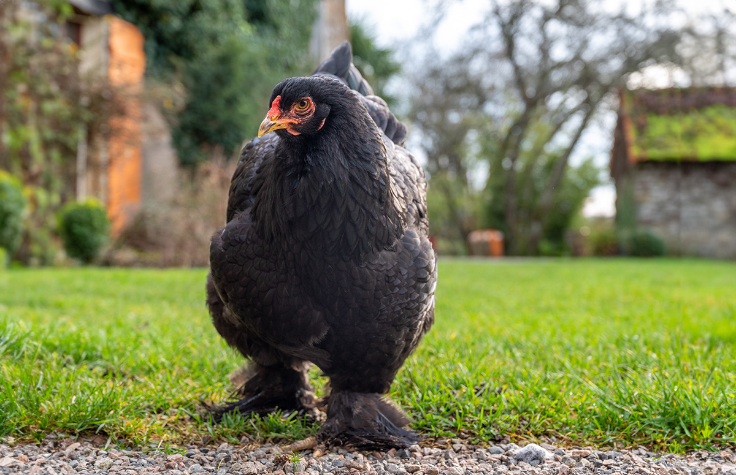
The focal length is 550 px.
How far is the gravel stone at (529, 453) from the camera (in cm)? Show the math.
Opposite edges: (512, 457), (550, 456)
Real size ~ 14.8 cm
Apparent size = sqrt((550 - 512)**2 + (457 - 456)**2) = 38 px
Depth = focal length * real size / apparent size = 550 * 14.8 / 38 = 214.2 cm
